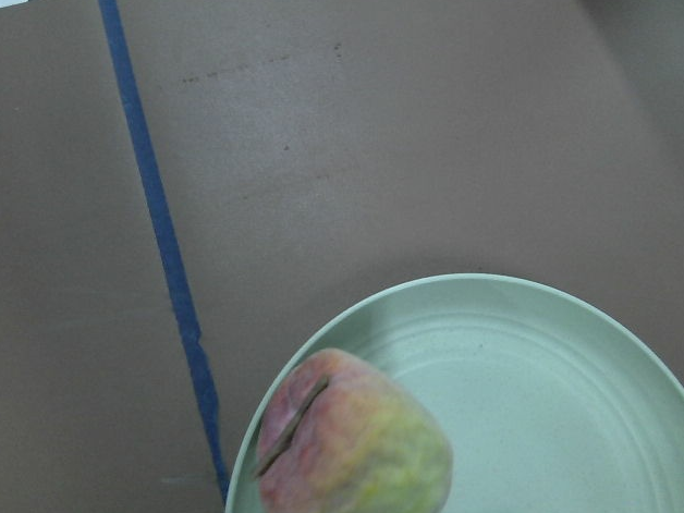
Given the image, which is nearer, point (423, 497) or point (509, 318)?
point (423, 497)

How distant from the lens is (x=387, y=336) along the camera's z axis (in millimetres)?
245

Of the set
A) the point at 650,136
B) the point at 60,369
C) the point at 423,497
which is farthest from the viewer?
the point at 650,136

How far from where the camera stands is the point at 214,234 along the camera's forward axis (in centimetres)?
26.7

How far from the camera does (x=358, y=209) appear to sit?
27.6 cm

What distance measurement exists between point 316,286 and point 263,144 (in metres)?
0.087

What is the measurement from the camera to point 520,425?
0.806 ft

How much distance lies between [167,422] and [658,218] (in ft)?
0.945

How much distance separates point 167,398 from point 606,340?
0.701ft

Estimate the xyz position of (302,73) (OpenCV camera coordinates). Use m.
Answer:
(-0.023, -0.108, 0.297)

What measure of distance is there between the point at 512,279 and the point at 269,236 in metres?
0.126

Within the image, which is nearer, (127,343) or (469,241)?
(127,343)

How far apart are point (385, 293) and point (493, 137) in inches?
4.89

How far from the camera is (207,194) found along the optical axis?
27.3cm

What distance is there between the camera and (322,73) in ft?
0.976

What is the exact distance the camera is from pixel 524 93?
0.996 ft

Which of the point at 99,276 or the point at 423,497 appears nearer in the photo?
the point at 423,497

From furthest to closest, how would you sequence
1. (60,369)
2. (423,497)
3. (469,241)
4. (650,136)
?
(650,136) → (469,241) → (60,369) → (423,497)

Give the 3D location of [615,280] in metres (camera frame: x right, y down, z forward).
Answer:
(0.151, 0.013, 0.277)

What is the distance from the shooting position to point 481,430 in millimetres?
244

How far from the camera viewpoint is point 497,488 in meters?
0.239

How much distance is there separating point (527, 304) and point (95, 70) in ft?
0.883

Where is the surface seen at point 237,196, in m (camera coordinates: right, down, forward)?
(-0.056, -0.033, 0.273)
